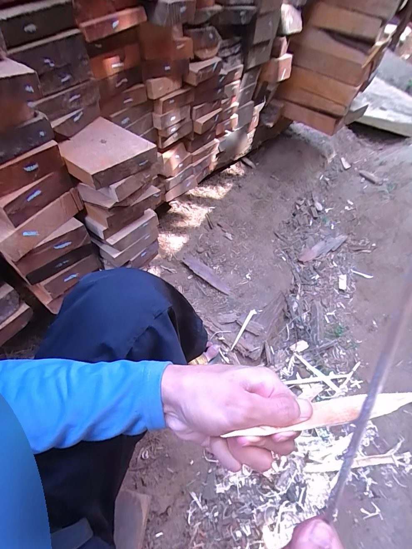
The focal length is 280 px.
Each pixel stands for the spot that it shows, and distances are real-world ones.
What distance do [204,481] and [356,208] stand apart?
1.249 metres

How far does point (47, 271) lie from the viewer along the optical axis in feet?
1.633

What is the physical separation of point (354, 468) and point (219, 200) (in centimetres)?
95.2

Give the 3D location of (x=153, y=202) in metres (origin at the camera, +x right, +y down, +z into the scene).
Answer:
(-0.102, -0.141, 0.545)

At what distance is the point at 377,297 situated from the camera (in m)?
1.002

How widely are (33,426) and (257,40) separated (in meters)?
0.972

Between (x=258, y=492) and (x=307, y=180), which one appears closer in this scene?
(x=258, y=492)

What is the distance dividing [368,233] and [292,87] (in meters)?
0.668

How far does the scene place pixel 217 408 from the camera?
21.3 centimetres

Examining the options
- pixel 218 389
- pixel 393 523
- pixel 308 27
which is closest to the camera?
pixel 218 389

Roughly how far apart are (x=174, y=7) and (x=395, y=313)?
3.309 ft

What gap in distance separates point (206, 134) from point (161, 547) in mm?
1006

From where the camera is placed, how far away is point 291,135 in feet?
4.597

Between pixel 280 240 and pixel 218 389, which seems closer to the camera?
pixel 218 389

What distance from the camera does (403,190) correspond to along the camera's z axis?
4.260ft

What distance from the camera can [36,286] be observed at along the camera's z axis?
0.520 meters

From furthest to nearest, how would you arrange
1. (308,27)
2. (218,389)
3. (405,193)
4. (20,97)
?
(405,193), (308,27), (20,97), (218,389)

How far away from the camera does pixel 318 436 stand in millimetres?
743

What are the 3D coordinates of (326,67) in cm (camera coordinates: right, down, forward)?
(44.2, -75.9, 102.5)

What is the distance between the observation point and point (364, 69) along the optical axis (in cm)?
98.9

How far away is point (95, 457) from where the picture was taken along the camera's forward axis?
1.033 feet

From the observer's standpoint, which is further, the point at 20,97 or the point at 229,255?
the point at 229,255

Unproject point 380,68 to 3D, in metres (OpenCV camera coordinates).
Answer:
(1.199, -1.410, 1.919)
